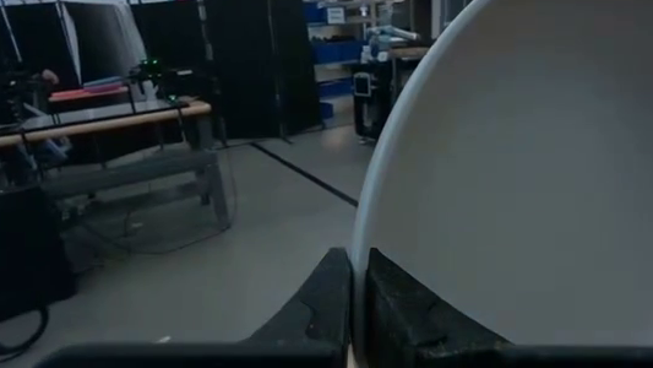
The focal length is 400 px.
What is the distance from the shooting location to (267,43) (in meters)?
4.929

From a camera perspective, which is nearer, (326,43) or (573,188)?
(573,188)

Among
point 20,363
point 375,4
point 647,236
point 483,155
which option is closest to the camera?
point 483,155

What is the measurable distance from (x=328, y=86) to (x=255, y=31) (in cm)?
138.8

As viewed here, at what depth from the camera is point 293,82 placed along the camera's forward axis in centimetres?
528.7

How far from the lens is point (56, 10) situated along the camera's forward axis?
389.1 cm

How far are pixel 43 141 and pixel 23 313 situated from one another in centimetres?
91.2

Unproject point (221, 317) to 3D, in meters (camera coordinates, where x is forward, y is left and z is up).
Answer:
(1.846, 0.499, -0.631)

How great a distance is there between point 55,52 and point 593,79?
4.843 m

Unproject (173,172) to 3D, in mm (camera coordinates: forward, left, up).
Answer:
(2686, 1040, 78)

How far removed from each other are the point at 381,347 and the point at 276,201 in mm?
3150

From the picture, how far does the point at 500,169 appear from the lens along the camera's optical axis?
14.0 cm

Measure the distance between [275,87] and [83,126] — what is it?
3110mm

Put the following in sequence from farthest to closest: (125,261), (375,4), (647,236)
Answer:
1. (375,4)
2. (125,261)
3. (647,236)

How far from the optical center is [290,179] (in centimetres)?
371.1

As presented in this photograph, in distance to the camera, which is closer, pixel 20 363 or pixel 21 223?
pixel 20 363

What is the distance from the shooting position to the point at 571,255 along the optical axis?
150 millimetres

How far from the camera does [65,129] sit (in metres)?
2.171

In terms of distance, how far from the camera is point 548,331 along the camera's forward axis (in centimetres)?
14.2

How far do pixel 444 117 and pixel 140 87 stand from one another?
10.464 feet

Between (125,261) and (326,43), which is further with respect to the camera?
(326,43)

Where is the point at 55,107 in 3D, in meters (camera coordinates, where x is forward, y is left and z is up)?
(2.305, 1.583, 0.447)

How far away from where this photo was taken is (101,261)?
2392 millimetres
